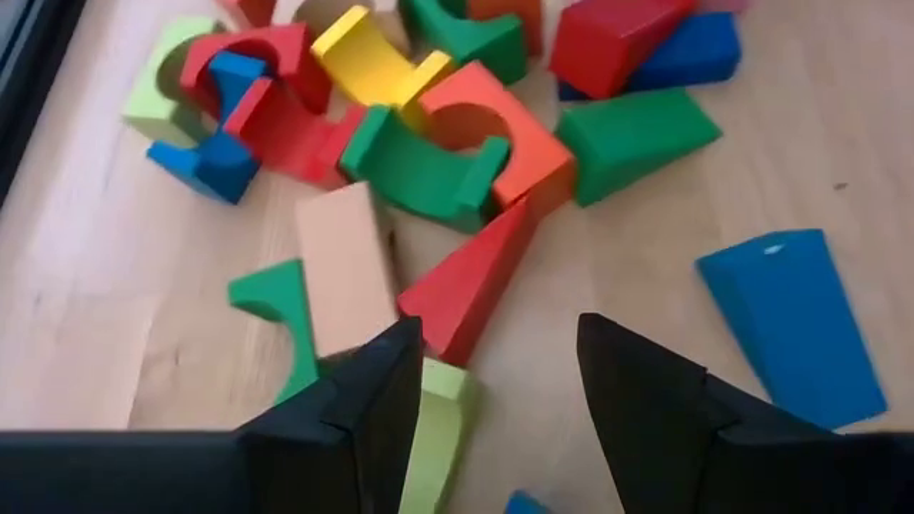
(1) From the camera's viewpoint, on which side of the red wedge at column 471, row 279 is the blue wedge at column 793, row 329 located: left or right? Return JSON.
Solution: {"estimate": "right"}
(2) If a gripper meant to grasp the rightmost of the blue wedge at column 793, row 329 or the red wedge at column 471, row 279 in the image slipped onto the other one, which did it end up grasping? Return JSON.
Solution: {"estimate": "the red wedge"}
